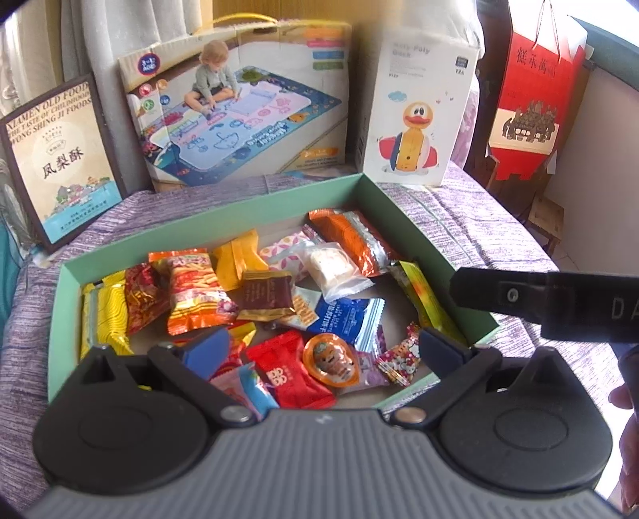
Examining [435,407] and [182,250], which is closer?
[435,407]

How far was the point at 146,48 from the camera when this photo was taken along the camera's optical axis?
25.2 cm

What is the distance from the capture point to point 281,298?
260 millimetres

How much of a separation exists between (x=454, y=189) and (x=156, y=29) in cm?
52.4

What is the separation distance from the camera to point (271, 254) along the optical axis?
0.315 metres

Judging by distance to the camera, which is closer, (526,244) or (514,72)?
(526,244)

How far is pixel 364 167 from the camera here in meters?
0.420

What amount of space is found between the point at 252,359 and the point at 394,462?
204 mm

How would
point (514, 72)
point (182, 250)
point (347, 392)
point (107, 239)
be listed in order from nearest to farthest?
point (347, 392)
point (182, 250)
point (107, 239)
point (514, 72)

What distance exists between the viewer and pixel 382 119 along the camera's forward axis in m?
0.364

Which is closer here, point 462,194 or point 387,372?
point 387,372

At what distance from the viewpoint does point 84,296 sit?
262 mm

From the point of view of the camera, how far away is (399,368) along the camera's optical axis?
0.234 meters

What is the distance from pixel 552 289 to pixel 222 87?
0.398 metres

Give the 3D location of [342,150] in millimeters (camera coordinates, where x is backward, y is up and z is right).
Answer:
(-456, 171, 33)

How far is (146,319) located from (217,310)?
0.079 meters

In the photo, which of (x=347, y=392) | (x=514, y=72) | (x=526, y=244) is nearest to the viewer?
(x=347, y=392)

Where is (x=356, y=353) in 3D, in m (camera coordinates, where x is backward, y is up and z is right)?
(-0.240, -0.081, 0.029)

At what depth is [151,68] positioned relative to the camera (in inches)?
10.72

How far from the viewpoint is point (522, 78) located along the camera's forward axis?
58.1 centimetres

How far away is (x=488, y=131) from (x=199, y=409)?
90.1 cm

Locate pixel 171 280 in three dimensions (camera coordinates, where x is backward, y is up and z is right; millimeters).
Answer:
(-241, -21, -134)

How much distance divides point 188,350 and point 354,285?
19.3 cm
